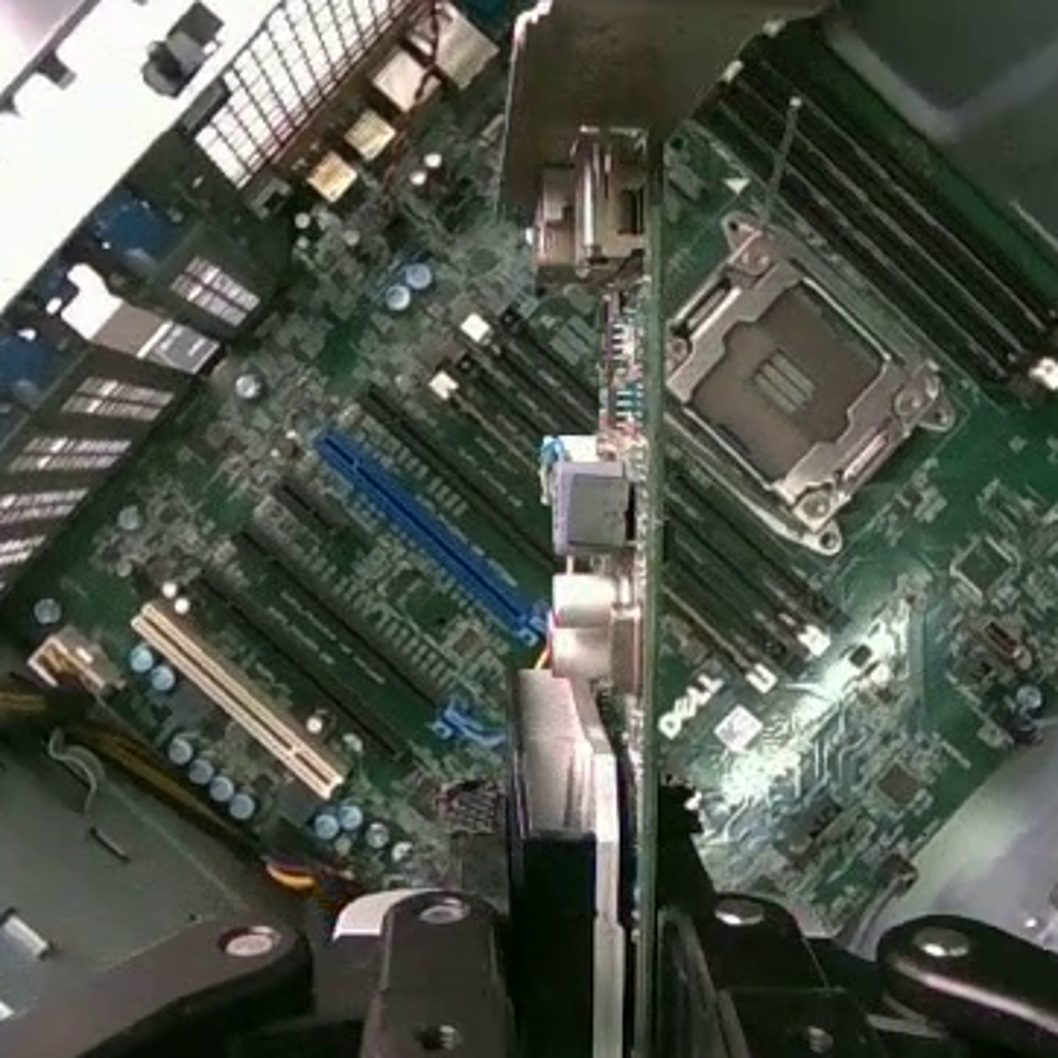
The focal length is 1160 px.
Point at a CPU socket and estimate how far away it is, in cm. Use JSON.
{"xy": [781, 372], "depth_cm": 38.1}
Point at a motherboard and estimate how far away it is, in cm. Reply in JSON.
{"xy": [910, 533], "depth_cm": 38.5}
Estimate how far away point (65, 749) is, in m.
0.342
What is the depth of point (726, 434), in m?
0.379
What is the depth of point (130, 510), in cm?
37.9
